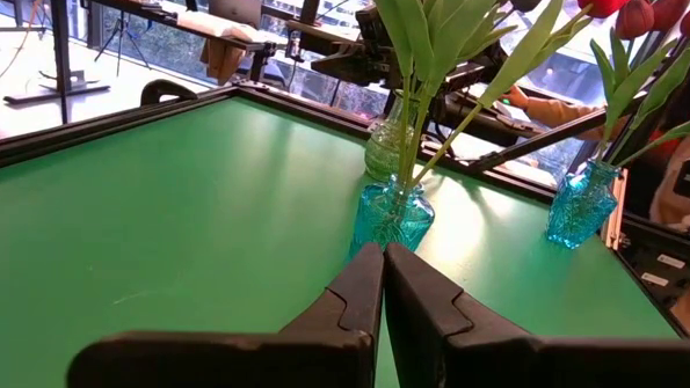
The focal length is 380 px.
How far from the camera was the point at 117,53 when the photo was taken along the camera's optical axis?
3.418 metres

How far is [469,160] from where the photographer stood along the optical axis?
0.750 m

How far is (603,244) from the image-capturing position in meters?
0.624

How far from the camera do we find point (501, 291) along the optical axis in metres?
0.413

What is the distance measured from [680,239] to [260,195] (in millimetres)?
778

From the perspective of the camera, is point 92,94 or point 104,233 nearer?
point 104,233

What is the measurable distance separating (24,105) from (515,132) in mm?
3005

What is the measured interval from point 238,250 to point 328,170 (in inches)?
10.00

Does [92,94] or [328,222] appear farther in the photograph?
[92,94]

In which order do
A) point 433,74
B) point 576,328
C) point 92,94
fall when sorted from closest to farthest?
point 433,74 < point 576,328 < point 92,94

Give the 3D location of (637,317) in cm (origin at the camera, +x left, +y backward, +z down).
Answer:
(-34.9, -44.3, 14.8)

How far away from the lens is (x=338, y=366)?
0.035m

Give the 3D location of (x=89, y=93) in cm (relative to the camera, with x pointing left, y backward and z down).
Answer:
(195.7, -286.9, -77.4)

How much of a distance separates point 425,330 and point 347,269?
0.078 ft

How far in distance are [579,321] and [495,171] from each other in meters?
0.407

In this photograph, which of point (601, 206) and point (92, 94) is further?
point (92, 94)

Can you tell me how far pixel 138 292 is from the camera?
0.907 feet

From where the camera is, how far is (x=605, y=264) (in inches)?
21.84

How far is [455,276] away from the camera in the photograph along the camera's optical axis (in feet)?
1.362

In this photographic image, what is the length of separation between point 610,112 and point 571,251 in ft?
0.680

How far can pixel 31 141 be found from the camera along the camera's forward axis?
15.28 inches

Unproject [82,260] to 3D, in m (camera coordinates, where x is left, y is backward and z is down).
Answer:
(0.203, -0.289, 0.051)

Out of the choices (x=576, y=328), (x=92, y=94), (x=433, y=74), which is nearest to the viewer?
(x=433, y=74)
